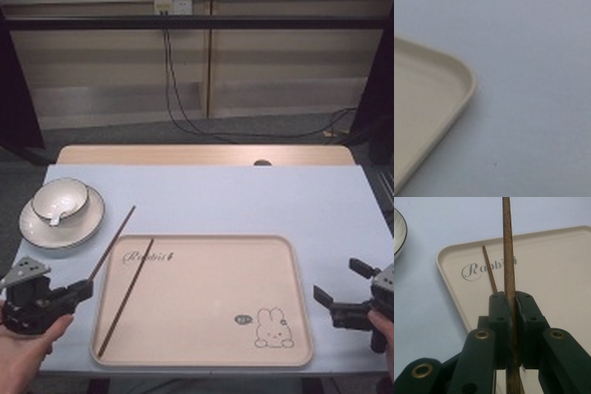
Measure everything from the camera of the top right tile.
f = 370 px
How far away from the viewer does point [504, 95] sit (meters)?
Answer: approx. 0.254 meters
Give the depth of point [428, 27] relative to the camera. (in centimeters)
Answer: approx. 31.2 centimeters
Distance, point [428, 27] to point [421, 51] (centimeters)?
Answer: approx. 5.4 centimeters
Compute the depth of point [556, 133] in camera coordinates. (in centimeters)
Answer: approx. 23.3 centimeters
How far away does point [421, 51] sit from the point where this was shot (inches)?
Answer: approx. 10.5 inches
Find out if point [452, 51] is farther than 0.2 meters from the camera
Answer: yes
